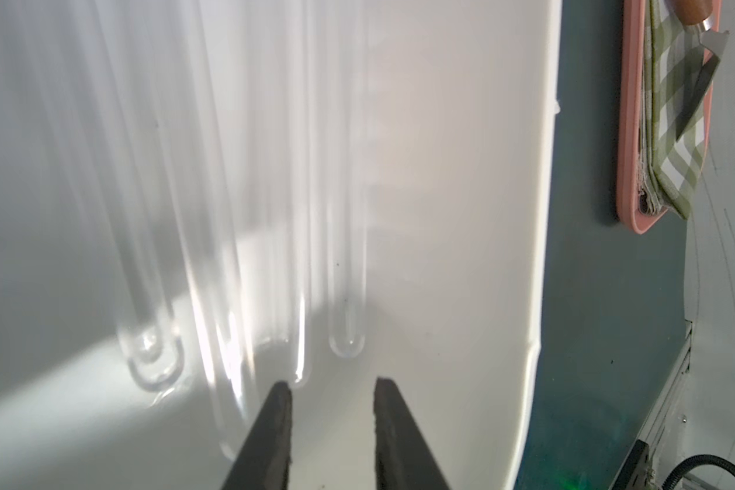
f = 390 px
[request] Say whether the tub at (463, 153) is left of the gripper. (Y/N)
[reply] N
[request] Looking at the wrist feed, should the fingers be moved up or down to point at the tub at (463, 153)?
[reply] up
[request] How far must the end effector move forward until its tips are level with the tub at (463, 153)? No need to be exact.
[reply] 0.04 meters
